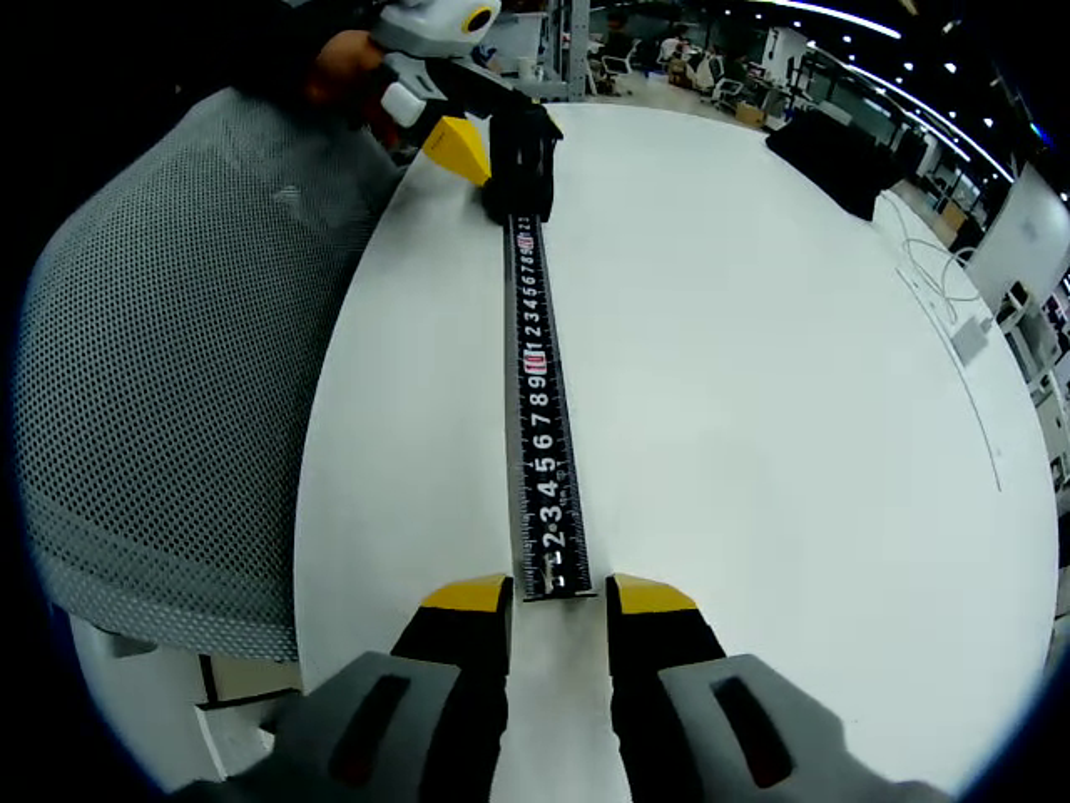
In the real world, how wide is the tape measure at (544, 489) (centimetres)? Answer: Around 2.6 cm
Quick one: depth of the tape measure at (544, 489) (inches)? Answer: Around 5.4 in
